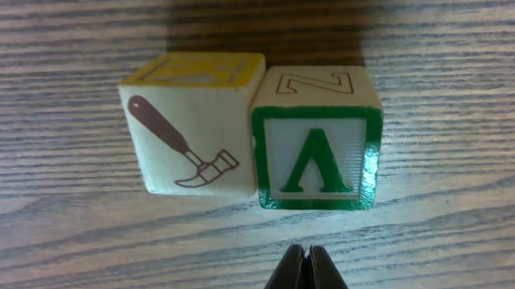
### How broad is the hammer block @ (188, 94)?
2.8 centimetres

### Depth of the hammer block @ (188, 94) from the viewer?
7.2 centimetres

